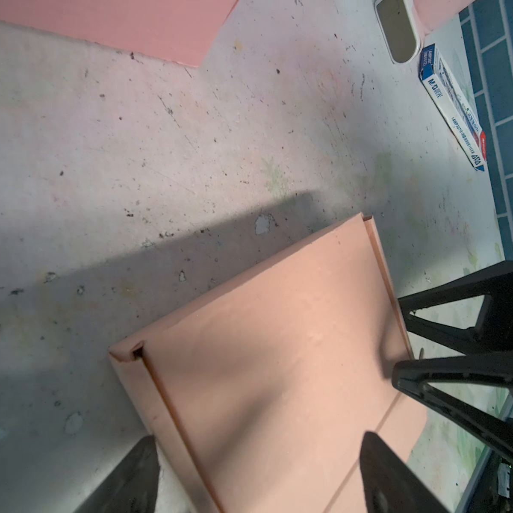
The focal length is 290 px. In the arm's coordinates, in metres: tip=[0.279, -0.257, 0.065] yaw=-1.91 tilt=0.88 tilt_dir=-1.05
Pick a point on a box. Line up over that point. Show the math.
Box: pixel (280, 355)
Spot straight below the gripper: (232, 436)
Gap right in the picture ≈ 0.023 m
Gap up in the picture ≈ 0.025 m
Picture right, in the arm's axes = (cos(yaw), sin(yaw)) = (cos(-1.91), sin(-1.91)) = (-0.333, -0.943)
Picture up, in the arm's axes = (-sin(yaw), cos(yaw)) = (0.943, -0.333)
Move = gap right * picture right + gap up * picture up = 0.023 * (-0.333, -0.943) + 0.025 * (0.943, -0.333) = (0.016, -0.030) m
Goal = tip + move = (0.279, -0.257) + (0.016, -0.030) = (0.295, -0.287) m
Distance to move = sqrt(0.016^2 + (-0.030)^2) = 0.034 m
Lined up to begin with (within 0.02 m)? 0.034 >= 0.02, so no
